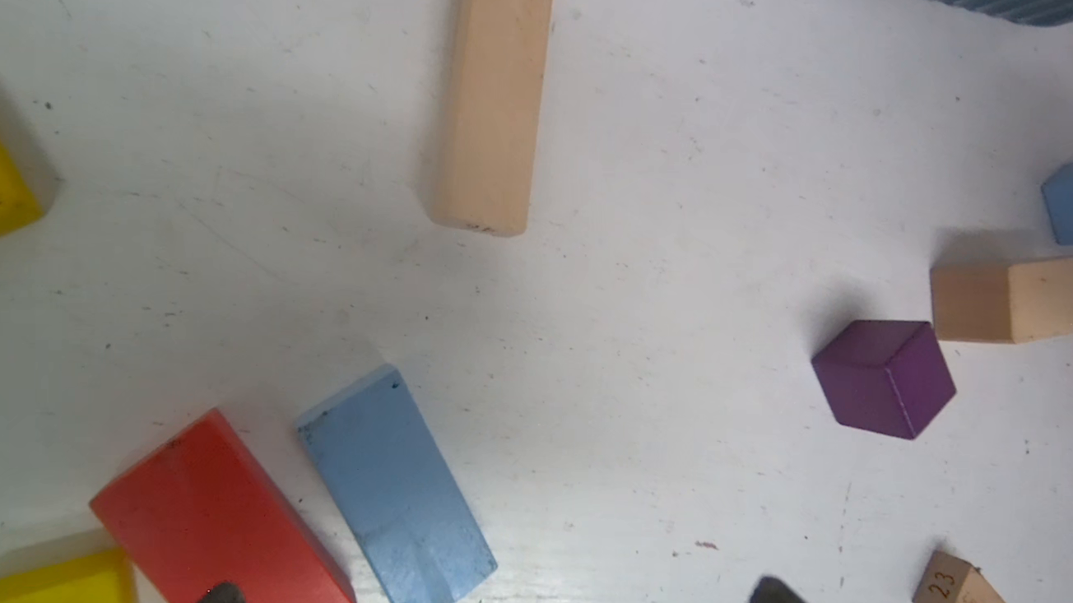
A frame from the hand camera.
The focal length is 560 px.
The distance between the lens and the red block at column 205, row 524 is 12.9 cm.
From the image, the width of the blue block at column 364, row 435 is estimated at 2.8 cm.
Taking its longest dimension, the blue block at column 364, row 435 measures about 6.1 cm.
